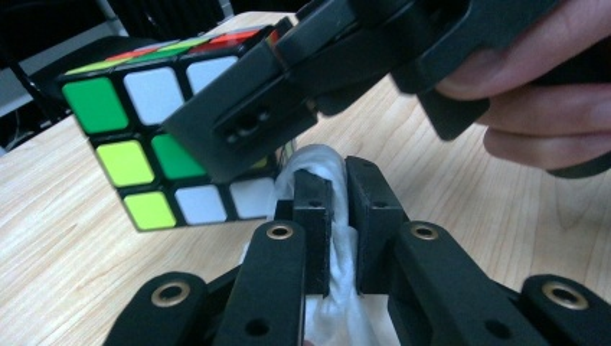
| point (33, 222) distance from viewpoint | 24.5 centimetres |
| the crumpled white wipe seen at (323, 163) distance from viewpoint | 9.7 centimetres |
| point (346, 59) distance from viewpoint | 7.9 centimetres |
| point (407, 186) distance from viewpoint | 19.8 centimetres |
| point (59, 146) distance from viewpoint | 32.3 centimetres |
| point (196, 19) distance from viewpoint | 211.0 centimetres |
